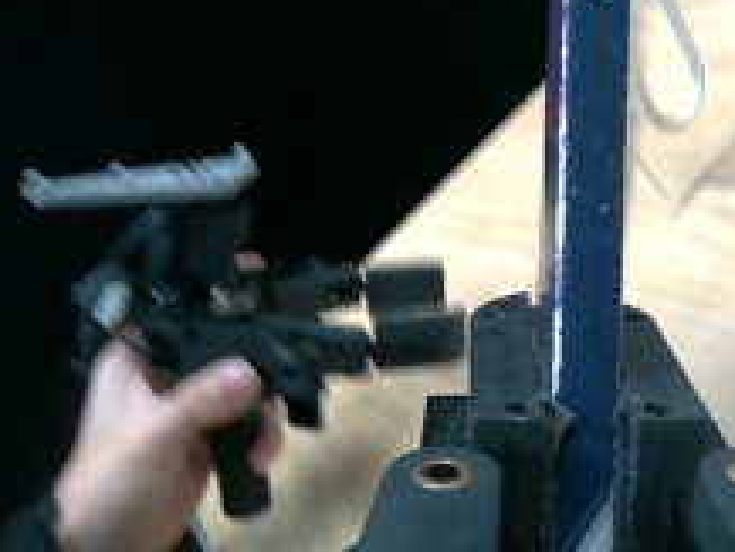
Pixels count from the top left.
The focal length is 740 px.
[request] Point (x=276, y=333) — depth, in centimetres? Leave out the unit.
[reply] 30.4
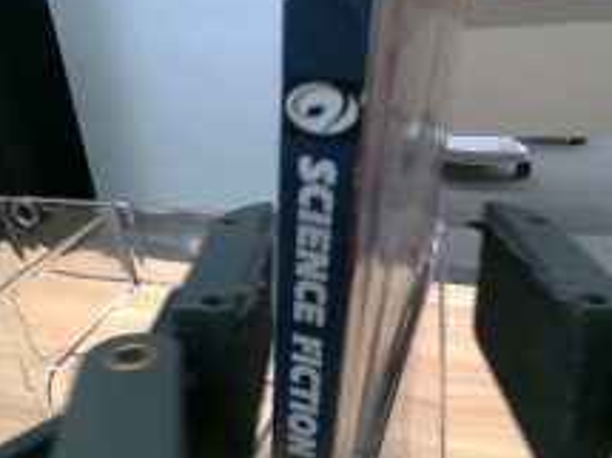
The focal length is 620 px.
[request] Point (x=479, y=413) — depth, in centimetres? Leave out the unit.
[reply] 34.0
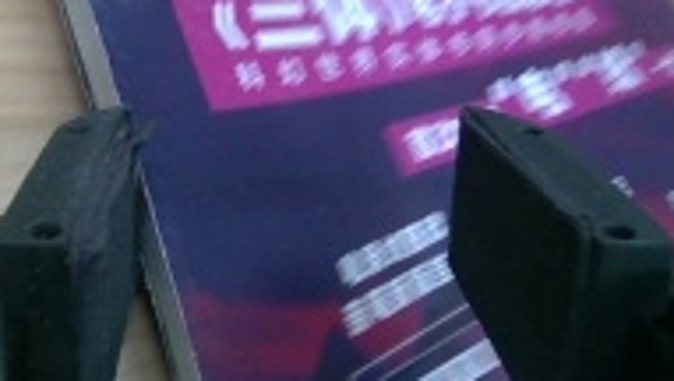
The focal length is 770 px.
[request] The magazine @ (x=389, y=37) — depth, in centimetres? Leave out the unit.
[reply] 15.2
